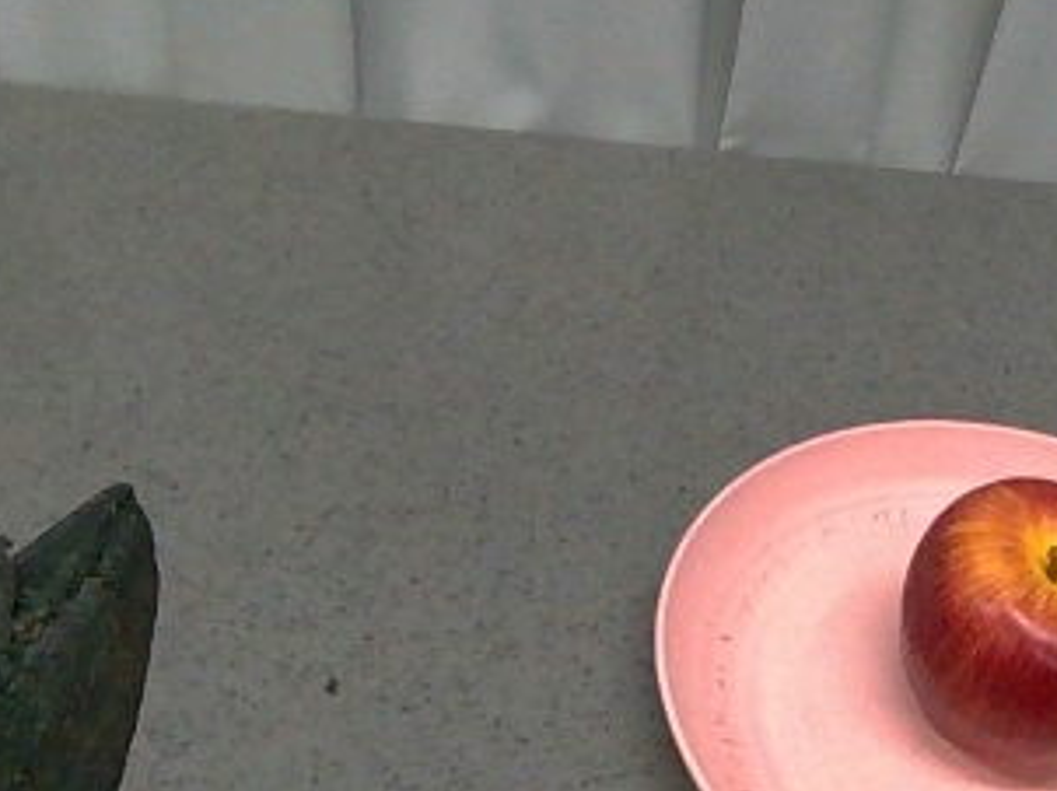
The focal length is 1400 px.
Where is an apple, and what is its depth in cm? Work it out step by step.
Position in the image: (1037, 593)
Opposite edges: (1039, 481), (1039, 775)
Apparent size = 775 − 481 = 294 px
Real size ≈ 8.4 cm
Depth = focal length × real size ÷ apparent size = 1400 × 8.4 ÷ 294 = 40.0 cm
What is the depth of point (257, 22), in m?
0.74
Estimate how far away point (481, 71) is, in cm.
75.1
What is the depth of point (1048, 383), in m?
0.60
